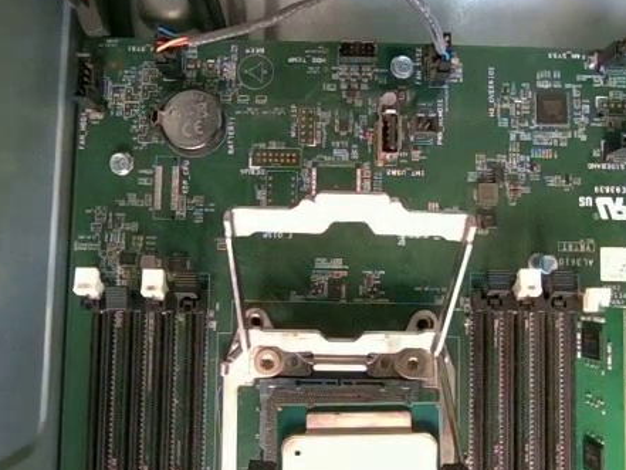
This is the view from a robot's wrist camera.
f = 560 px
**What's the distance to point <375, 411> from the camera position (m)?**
It's 0.15 metres away.

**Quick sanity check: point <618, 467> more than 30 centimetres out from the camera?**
No

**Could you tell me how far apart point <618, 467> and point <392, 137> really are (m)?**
Close to 0.12 metres.

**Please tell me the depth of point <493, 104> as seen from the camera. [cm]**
Its depth is about 19 centimetres.

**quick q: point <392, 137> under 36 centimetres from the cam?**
Yes

